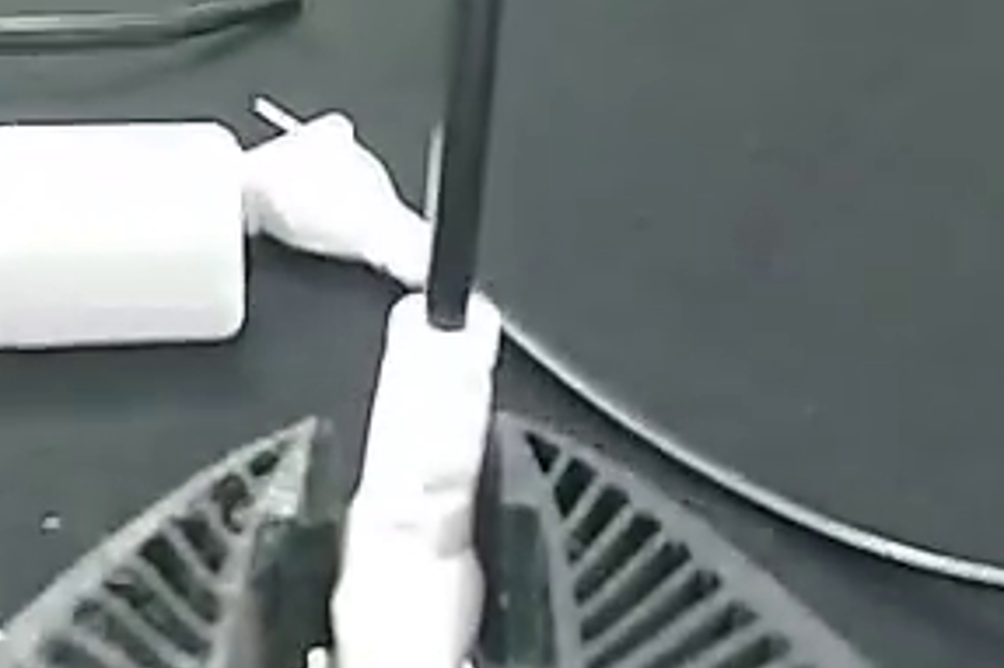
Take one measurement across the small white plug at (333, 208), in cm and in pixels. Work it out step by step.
Physical size ≈ 1.9 cm
Opposite edges: (318, 253), (357, 140)
Size in the image = sqrt((357 - 318)^2 + (253 - 140)^2) = 120 px
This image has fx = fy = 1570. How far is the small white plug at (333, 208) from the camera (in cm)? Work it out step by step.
Distance from the camera = focal length * physical size / size in the image = 1570 * 1.9 / 120 = 24.9 cm
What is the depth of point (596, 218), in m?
0.252
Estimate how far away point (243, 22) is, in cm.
28.4
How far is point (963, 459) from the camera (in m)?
0.222
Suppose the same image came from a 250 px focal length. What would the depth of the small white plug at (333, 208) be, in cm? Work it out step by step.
Distance from the camera = focal length * physical size / size in the image = 250 * 1.9 / 120 = 4.0 cm
